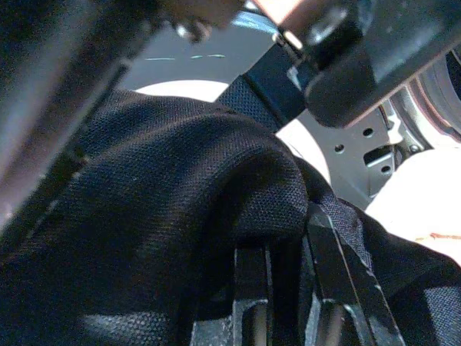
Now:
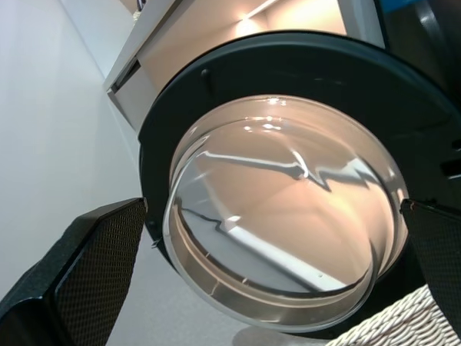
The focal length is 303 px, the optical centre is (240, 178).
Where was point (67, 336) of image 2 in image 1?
on the gripper
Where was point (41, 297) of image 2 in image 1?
on the gripper
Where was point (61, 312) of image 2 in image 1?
on the gripper
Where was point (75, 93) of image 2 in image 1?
out of view
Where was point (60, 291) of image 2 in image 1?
on the gripper
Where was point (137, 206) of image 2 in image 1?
on the gripper
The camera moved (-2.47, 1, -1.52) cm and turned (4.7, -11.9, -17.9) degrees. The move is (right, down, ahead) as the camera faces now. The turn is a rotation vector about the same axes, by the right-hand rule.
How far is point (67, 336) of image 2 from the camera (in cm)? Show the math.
Match in image 1: it moves with the camera, so can't triangulate
Estimated depth ≈ 6.5 cm
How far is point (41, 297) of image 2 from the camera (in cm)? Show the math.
Match in image 1: it moves with the camera, so can't triangulate
Estimated depth ≈ 5.9 cm
